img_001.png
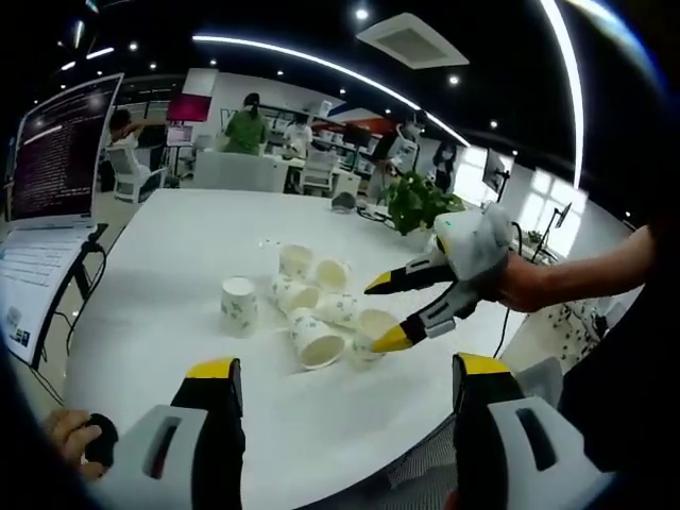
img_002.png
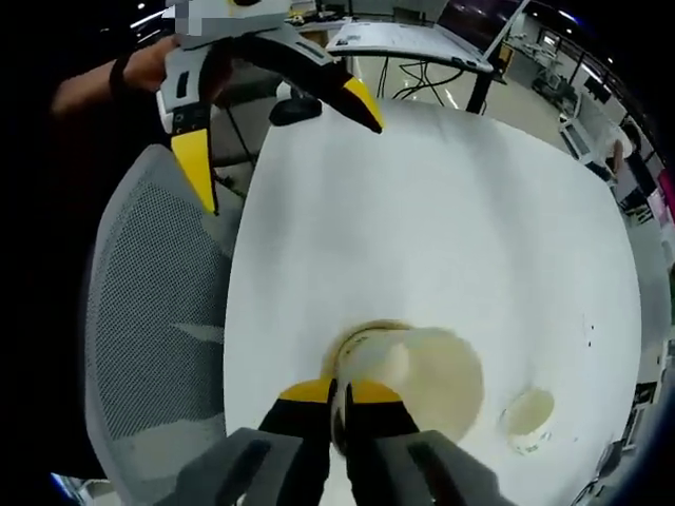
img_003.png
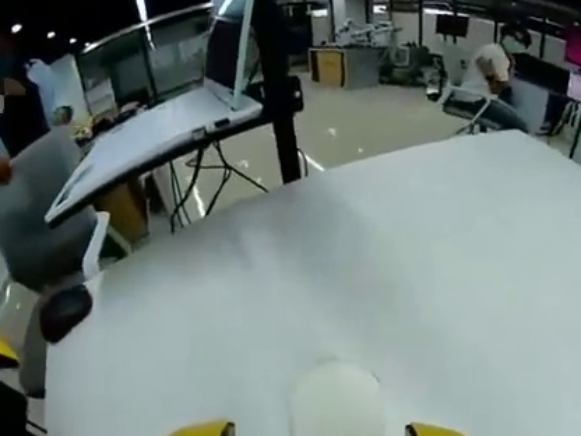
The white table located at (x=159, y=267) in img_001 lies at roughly 38.4 centimeters from the camera.
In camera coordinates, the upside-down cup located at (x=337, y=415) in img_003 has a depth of 11.6 centimeters.
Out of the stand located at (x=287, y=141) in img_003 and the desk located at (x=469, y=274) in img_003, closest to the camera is the desk.
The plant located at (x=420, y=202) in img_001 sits 83.6 centimeters from the camera.
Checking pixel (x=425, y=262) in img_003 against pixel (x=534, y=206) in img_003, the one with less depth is pixel (x=425, y=262) in img_003.
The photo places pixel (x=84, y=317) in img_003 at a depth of 30.5 centimeters.
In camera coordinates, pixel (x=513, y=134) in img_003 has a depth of 64.9 centimeters.
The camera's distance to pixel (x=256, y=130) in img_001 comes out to 187.9 centimeters.
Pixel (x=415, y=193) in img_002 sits 27.1 centimeters from the camera.
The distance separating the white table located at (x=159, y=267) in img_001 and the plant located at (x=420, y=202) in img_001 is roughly 88.3 centimeters.
